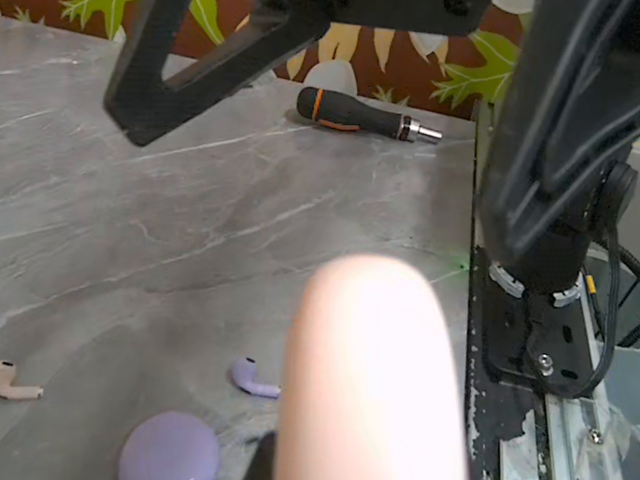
Q: Please report the distance between the lens and the lavender earbud @ (248, 381).
A: About 40.4 cm.
Q: Range to the point at (352, 150)?
A: It's about 62.8 cm away.
Q: So how far away from us is the round lavender case @ (169, 476) in this picture?
A: Approximately 34.0 cm.
Q: Measure the point at (451, 479) to the pink earbud @ (3, 379), straight line.
A: I get 37.3 cm.
Q: Quick check: how far is the round lavender case @ (169, 476) from the black-and-orange screwdriver @ (356, 115)?
A: I'd say 39.2 cm.
